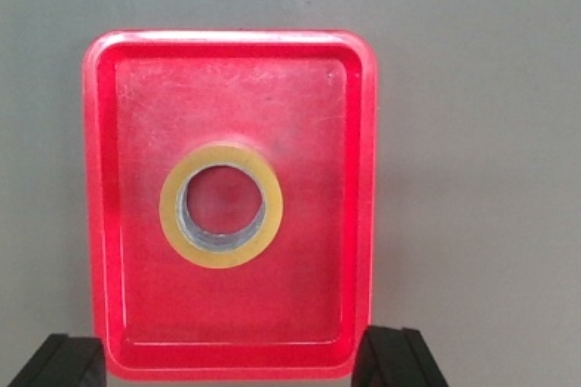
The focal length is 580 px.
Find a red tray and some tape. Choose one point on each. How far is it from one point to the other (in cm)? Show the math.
Red tray: at (231, 137), depth: about 55.3 cm
Tape: at (218, 251), depth: about 52.1 cm
Difference in the image plane: about 10.5 cm
Depth difference = 55.3 - 52.1 = 3.2 cm
Straight-line distance = sqrt(difference in the image plane^2 + depth difference^2) = sqrt(10.5^2 + 3.2^2) = 11.0 cm
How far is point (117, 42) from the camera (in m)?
0.511
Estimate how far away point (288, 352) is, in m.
0.574
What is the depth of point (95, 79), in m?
0.511
